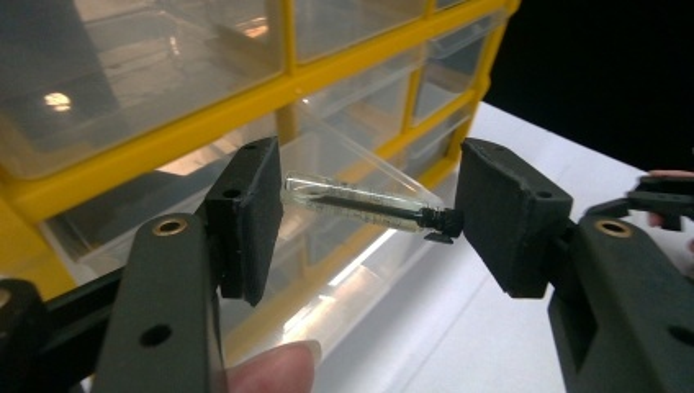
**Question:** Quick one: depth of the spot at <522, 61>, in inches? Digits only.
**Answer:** 31.7

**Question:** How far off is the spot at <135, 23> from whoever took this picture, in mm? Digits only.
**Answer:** 124

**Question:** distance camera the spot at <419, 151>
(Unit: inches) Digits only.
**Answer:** 13.1

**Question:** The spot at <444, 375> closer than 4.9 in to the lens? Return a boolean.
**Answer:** False

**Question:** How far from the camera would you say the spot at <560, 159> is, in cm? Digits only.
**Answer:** 48.9

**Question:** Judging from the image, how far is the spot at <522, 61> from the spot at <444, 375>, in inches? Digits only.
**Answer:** 29.9

